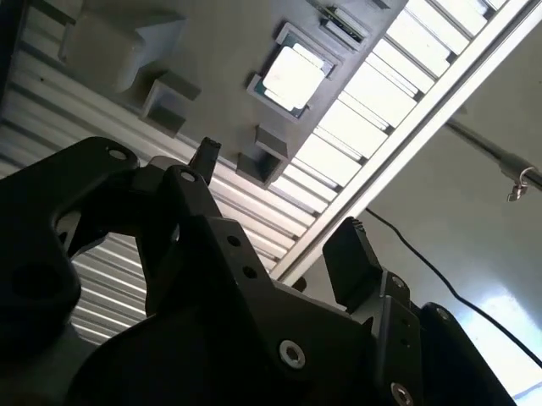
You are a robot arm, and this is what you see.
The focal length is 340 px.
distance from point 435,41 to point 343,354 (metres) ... 0.303
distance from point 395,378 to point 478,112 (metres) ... 0.880
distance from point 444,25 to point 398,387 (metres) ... 0.311
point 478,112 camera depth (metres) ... 0.777
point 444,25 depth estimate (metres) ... 0.282
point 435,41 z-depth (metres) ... 0.288
